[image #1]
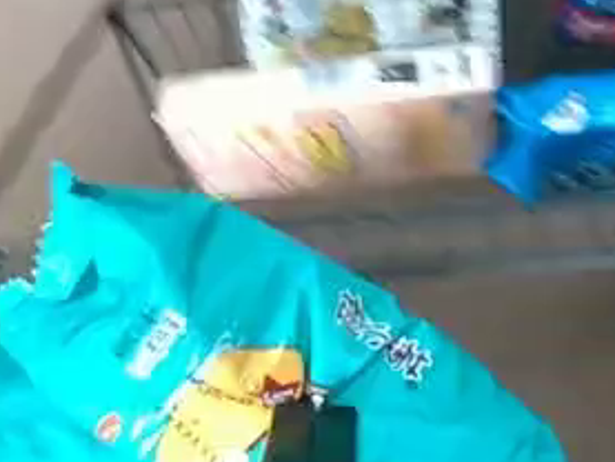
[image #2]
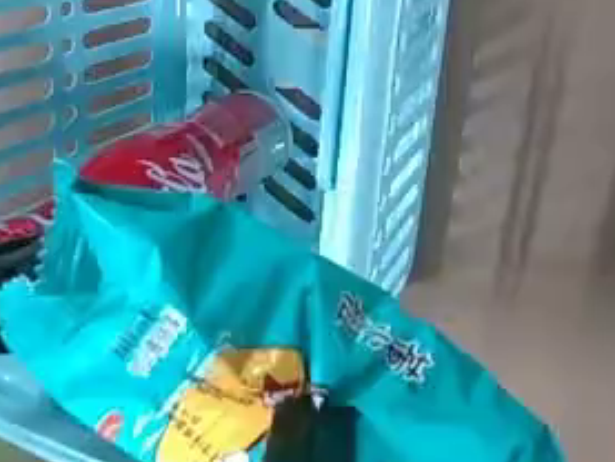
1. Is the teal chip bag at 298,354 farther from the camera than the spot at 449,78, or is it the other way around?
the spot at 449,78
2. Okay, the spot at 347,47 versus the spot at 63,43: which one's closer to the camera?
the spot at 347,47
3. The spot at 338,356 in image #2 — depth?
roughly 16.1 cm
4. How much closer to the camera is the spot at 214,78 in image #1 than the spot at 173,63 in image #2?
10.9 cm
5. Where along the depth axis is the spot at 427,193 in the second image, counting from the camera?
roughly 48.1 cm
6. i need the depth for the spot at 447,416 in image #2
roughly 15.7 cm
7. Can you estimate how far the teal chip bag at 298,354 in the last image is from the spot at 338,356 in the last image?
roughly 0.7 cm
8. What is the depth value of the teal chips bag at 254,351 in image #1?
roughly 16.2 cm
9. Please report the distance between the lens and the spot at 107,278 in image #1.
roughly 17.2 cm
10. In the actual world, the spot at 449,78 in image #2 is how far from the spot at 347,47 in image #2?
roughly 19.0 cm
